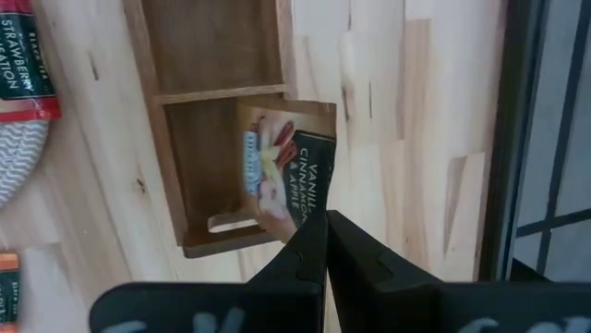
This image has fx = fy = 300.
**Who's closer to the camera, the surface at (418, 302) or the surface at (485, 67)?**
The surface at (418, 302) is closer to the camera.

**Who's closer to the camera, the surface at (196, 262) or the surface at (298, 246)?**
The surface at (298, 246), by the look of it.

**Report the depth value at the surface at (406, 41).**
22.8 cm from the camera.

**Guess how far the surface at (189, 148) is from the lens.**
I'd estimate 20.0 cm.

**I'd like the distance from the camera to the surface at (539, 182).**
Looks like 151.8 cm.

